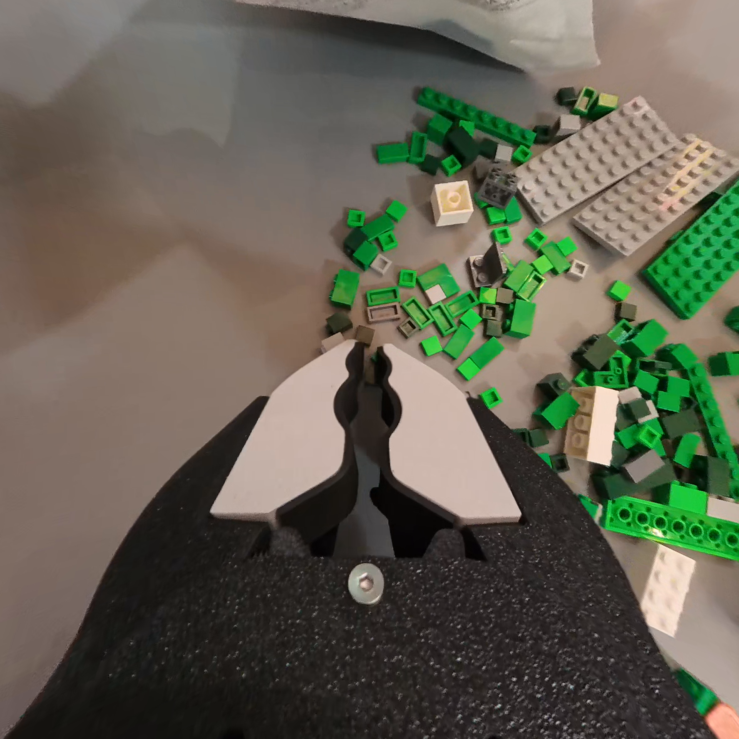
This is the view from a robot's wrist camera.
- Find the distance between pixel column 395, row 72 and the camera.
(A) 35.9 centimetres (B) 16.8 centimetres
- B
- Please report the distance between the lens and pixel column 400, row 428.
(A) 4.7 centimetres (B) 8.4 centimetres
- B
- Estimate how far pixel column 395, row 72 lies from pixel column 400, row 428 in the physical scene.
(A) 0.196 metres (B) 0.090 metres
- A
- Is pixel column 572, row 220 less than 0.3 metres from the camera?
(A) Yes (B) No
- A
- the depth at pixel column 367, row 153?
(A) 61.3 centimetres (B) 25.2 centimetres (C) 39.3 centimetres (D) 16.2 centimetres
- D
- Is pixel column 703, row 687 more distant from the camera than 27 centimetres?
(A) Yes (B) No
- B
